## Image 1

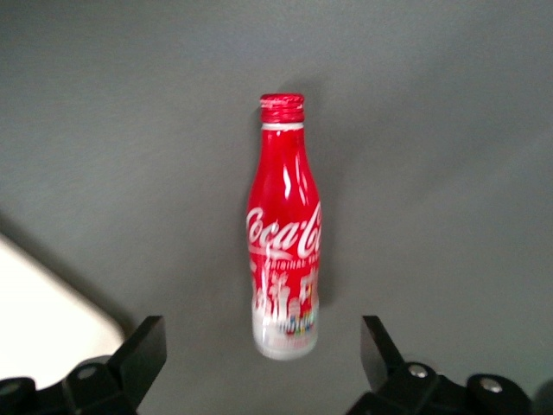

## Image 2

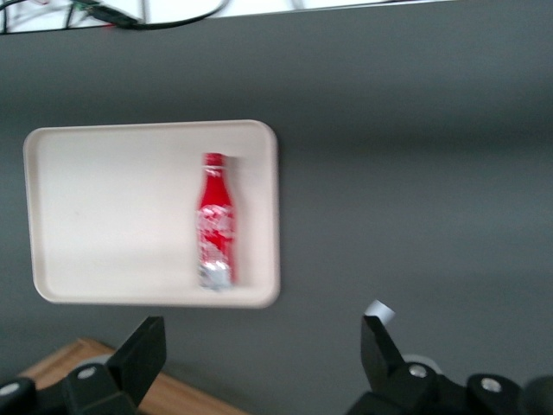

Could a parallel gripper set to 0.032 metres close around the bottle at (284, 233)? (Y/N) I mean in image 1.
N

